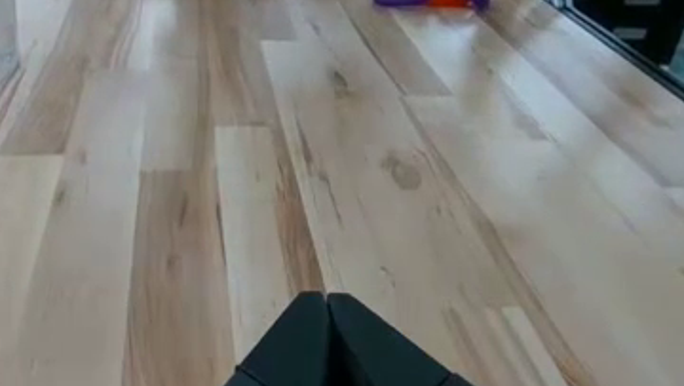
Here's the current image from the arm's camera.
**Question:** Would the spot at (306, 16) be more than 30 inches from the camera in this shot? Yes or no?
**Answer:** No.

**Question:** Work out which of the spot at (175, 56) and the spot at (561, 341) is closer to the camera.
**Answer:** The spot at (561, 341).

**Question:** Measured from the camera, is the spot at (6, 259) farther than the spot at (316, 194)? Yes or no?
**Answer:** No.

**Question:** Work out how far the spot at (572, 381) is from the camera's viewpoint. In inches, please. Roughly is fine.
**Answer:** 10 inches.

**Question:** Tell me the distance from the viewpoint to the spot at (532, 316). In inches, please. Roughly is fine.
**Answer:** 11 inches.

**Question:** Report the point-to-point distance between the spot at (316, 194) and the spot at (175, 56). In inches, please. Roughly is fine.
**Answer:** 8 inches.

